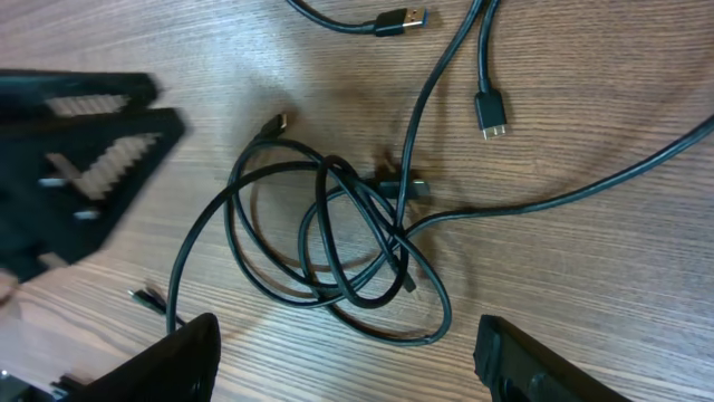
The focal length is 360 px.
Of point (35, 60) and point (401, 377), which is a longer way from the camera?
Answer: point (35, 60)
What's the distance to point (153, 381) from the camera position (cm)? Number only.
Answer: 6.3
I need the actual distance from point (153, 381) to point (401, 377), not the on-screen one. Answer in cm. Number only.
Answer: 27.3
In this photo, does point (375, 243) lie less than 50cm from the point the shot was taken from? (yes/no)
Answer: Yes.
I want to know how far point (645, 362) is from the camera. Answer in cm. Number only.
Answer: 22.0
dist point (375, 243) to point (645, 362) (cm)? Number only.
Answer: 18.4
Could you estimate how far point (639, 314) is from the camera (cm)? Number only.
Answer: 21.5
